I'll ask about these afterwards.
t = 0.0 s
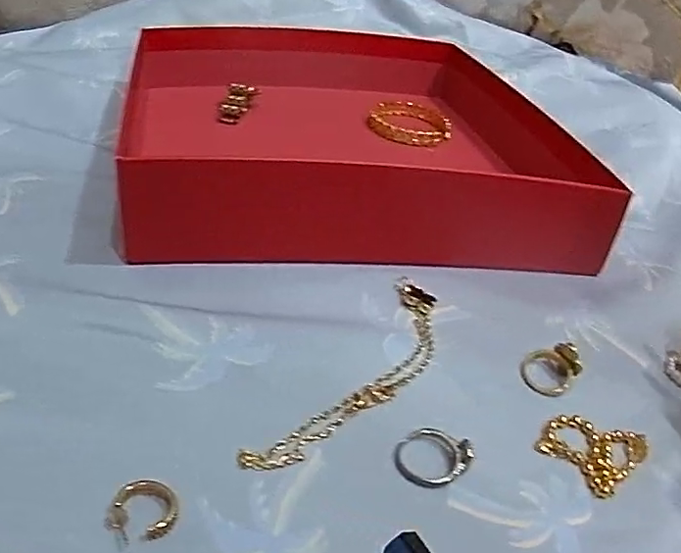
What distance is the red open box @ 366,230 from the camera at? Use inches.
10.1

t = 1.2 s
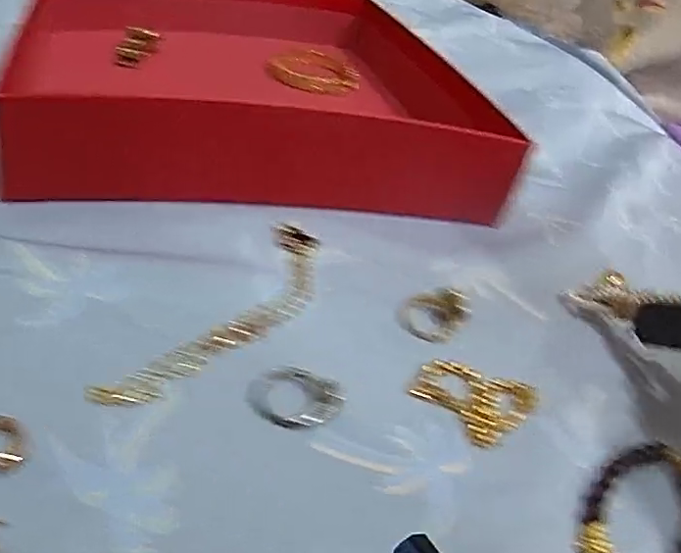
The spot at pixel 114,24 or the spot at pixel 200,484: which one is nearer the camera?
spot at pixel 200,484

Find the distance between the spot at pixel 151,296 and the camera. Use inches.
7.6

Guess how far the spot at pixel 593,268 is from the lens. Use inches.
12.0

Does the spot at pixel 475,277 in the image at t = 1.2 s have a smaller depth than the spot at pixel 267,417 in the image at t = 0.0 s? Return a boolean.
False

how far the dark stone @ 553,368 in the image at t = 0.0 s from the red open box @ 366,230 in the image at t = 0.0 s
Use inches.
3.7

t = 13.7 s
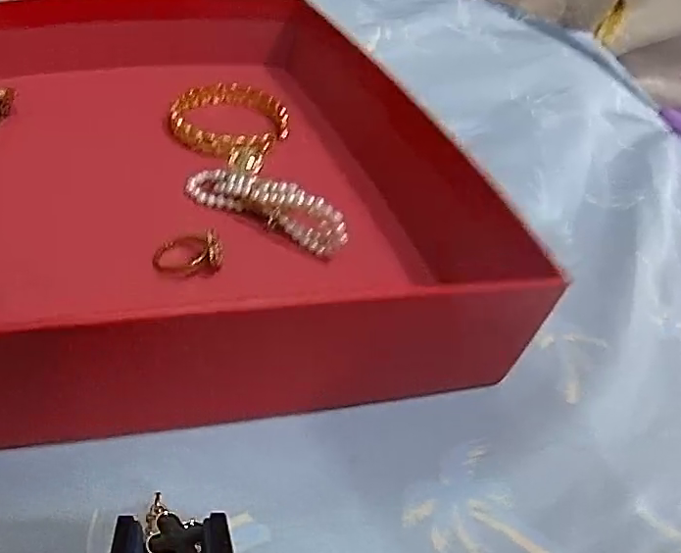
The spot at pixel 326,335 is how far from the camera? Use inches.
5.8

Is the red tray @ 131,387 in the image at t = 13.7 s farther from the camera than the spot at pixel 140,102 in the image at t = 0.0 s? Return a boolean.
False

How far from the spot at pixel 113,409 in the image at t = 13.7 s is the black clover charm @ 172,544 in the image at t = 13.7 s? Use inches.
1.5

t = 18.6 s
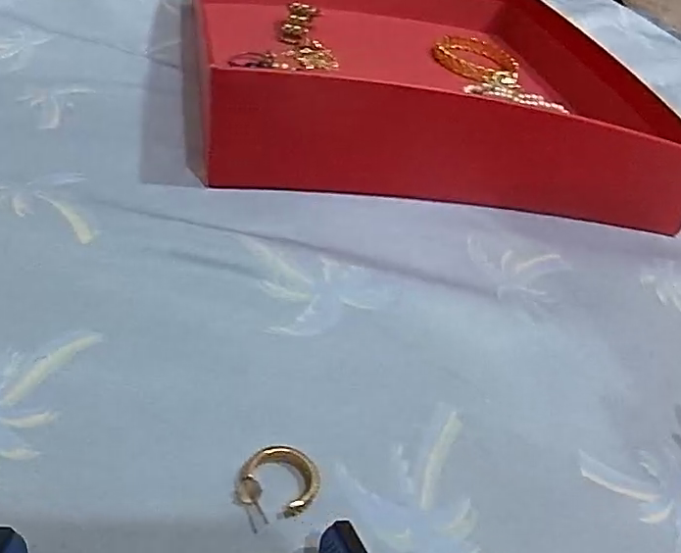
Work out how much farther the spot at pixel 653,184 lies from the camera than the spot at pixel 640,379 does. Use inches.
2.5

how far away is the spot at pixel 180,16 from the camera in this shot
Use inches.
13.9

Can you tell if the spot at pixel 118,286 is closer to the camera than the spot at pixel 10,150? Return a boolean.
True

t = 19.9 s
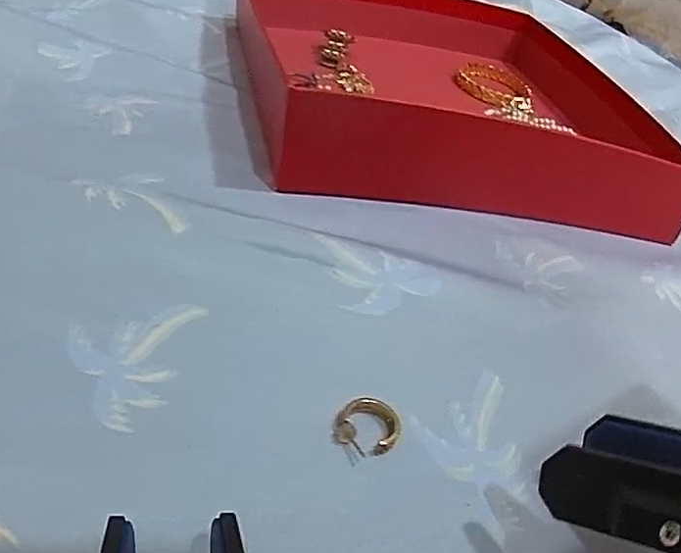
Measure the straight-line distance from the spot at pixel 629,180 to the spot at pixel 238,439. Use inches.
9.4

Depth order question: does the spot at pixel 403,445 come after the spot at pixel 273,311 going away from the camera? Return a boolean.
False

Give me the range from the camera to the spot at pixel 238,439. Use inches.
6.0

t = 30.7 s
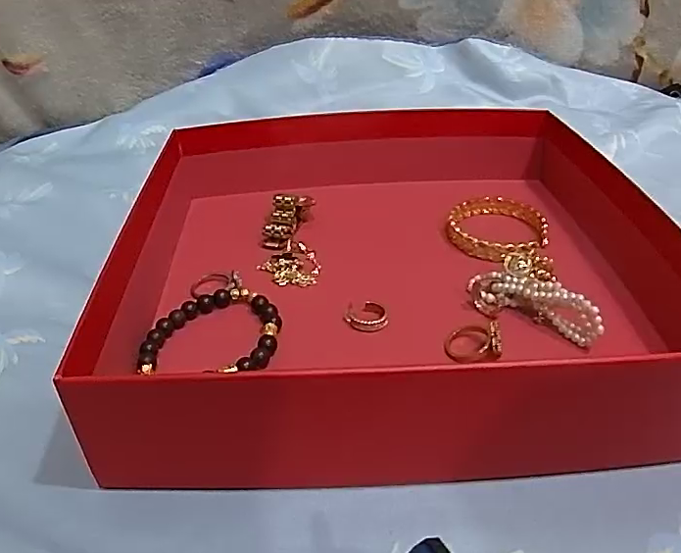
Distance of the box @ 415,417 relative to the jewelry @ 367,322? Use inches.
3.6

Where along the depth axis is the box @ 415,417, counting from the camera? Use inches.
6.6

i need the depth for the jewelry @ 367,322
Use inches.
10.1

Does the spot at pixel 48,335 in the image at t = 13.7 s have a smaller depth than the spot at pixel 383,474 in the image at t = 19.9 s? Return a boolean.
True

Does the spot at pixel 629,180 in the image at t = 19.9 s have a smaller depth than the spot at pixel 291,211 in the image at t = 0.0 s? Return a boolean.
False

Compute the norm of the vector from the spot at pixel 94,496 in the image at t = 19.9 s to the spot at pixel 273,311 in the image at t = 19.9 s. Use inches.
3.4

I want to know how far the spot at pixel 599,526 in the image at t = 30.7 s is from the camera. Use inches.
6.6

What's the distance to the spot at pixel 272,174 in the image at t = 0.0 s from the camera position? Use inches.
9.1

